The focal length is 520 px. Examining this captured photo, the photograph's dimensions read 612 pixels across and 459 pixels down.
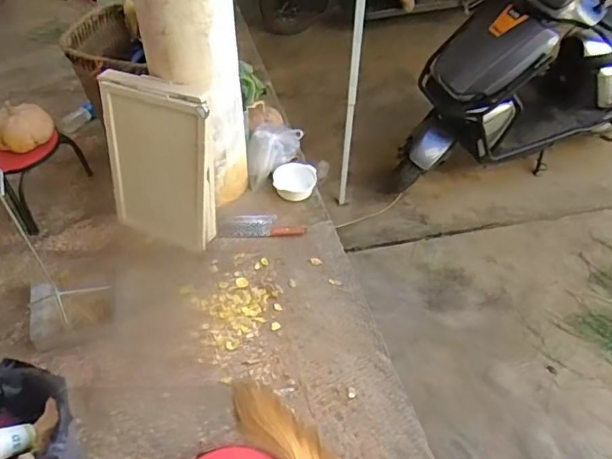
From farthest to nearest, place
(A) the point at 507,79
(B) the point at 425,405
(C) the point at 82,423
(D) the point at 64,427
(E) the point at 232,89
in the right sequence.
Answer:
1. (A) the point at 507,79
2. (B) the point at 425,405
3. (E) the point at 232,89
4. (C) the point at 82,423
5. (D) the point at 64,427

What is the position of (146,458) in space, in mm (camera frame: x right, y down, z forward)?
(-414, 595, 1345)

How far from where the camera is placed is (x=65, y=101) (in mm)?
2488

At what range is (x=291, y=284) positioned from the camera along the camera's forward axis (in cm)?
172.2

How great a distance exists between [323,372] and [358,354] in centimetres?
12.0

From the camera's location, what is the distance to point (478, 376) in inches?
85.10

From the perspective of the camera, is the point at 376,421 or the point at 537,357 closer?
the point at 376,421

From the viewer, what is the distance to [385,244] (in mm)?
2623

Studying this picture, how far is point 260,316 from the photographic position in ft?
5.324

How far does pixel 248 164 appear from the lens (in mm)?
1975

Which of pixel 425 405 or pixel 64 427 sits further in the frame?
pixel 425 405

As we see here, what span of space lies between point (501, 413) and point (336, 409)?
91.9 centimetres

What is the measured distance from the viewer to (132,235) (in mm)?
1903

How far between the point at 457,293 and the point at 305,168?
3.080ft

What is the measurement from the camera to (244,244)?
180.7 centimetres

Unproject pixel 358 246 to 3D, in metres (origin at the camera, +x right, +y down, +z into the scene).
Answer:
(0.263, 0.087, 2.626)

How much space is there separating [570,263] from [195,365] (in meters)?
1.904

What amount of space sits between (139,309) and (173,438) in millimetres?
476

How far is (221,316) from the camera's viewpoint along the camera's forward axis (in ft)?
5.260

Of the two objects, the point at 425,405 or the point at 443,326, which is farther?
the point at 443,326

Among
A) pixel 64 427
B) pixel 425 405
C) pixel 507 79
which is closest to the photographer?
pixel 64 427

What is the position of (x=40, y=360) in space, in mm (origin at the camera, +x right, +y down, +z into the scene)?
(-783, 388, 1517)

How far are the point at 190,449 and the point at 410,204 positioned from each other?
5.951 feet
